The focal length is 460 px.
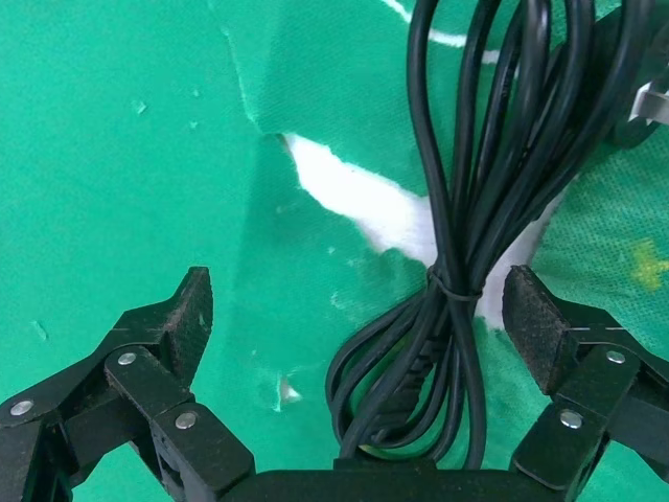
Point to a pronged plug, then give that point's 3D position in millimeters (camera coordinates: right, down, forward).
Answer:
(665, 78), at (86, -45, 119)

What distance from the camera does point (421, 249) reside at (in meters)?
0.176

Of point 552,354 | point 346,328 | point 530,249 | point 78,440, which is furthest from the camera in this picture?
point 346,328

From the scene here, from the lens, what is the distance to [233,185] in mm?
205

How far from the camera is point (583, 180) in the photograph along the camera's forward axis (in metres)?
0.149

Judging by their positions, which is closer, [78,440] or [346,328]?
[78,440]

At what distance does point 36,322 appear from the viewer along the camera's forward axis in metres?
0.309

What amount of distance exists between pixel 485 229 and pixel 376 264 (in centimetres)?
5.4

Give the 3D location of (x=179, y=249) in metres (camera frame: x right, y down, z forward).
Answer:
(-0.079, -0.001, 0.231)

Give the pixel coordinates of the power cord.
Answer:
[473, 242]

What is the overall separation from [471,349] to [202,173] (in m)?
0.140

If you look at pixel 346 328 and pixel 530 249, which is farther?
pixel 346 328

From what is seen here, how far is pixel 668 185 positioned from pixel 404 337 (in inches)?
3.95

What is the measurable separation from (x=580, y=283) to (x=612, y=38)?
8.1cm

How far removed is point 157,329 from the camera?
0.389ft

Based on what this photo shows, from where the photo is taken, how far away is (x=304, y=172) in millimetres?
188

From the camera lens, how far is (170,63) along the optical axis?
0.201 meters

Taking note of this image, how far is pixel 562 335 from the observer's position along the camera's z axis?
118 millimetres

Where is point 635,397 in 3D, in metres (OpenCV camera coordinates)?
(0.067, 0.033, 0.100)
